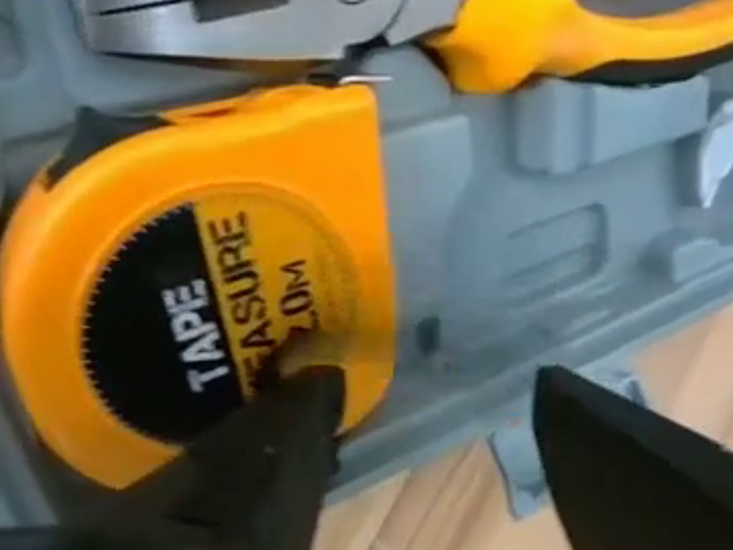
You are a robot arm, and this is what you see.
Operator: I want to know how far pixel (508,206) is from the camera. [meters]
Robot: 0.126 m or so.
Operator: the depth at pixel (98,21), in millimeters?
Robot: It's roughly 86 mm from the lens.
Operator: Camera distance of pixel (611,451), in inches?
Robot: It's roughly 3.1 in from the lens.
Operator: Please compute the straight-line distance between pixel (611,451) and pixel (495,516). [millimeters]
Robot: Close to 103 mm.
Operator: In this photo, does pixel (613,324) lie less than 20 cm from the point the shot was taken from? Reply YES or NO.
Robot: YES
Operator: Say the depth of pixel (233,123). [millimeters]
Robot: About 86 mm from the camera.
